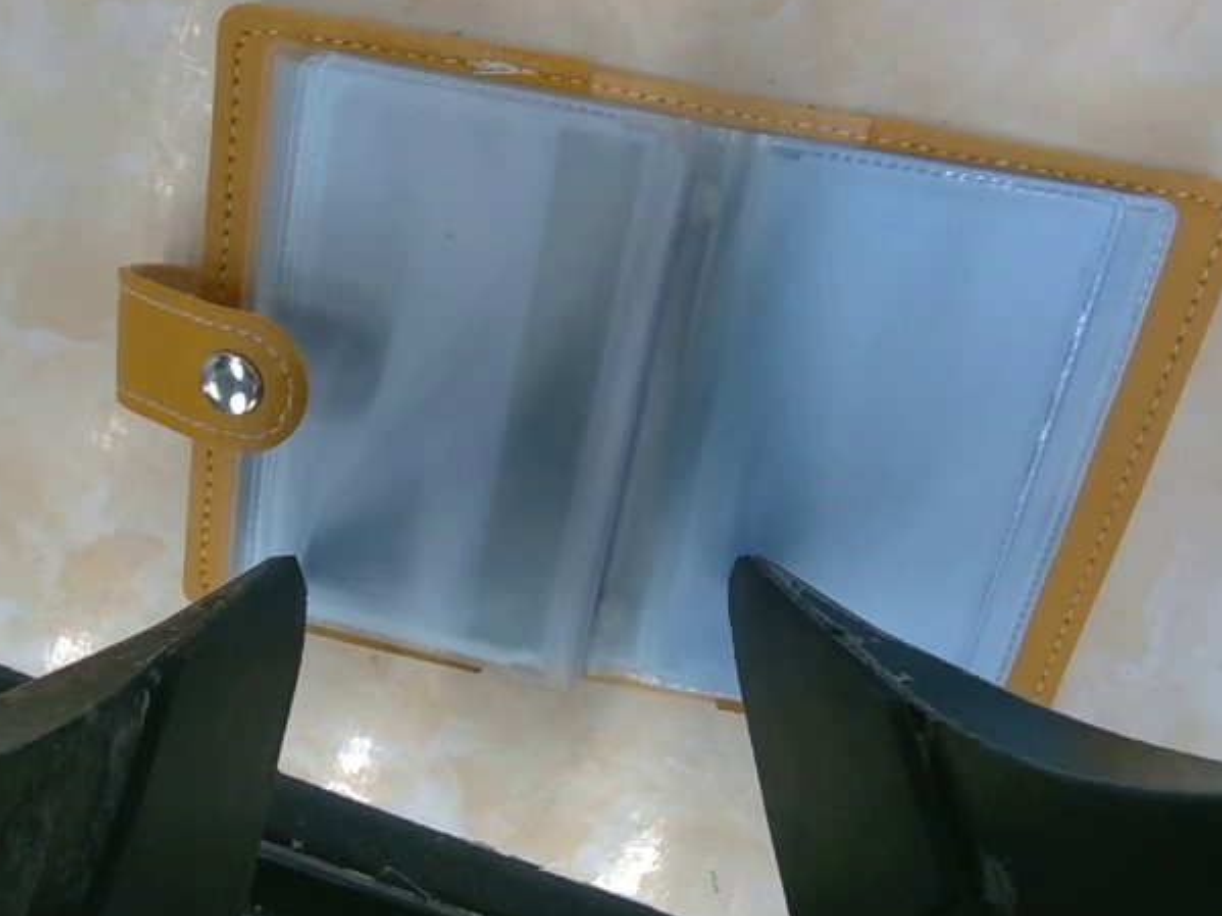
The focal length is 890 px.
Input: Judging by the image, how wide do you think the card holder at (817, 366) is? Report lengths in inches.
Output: Approximately 4.1 inches
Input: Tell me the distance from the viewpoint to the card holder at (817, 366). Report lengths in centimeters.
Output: Approximately 14.6 centimeters
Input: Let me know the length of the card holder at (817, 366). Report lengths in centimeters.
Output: Approximately 17.1 centimeters
